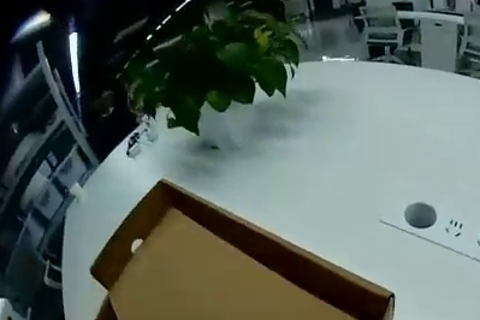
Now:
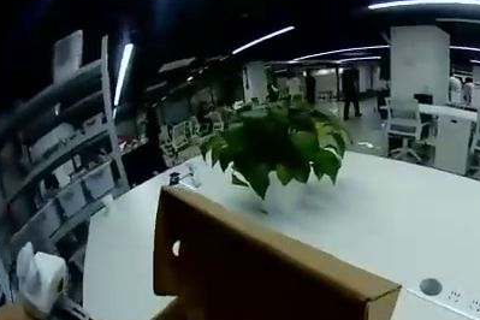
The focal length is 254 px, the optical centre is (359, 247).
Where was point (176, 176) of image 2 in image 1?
[135, 137]
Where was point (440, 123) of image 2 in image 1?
[423, 27]
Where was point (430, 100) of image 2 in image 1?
[410, 7]
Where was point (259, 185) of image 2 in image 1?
[189, 121]
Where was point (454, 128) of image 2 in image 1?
[439, 31]
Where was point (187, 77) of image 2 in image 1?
[146, 37]
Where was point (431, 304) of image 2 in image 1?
[421, 240]
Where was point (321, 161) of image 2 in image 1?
[263, 73]
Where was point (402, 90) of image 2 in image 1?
[378, 0]
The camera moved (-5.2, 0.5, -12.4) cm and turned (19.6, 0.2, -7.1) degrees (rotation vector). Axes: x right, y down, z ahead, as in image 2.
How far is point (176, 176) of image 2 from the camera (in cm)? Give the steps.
Same point in image 1: (135, 137)
Lens distortion: too large to triangulate
Depth by eye ≈ 102.2 cm
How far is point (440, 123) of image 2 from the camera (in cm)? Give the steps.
Same point in image 1: (423, 27)
Lens distortion: too large to triangulate
Depth by eye ≈ 263.1 cm
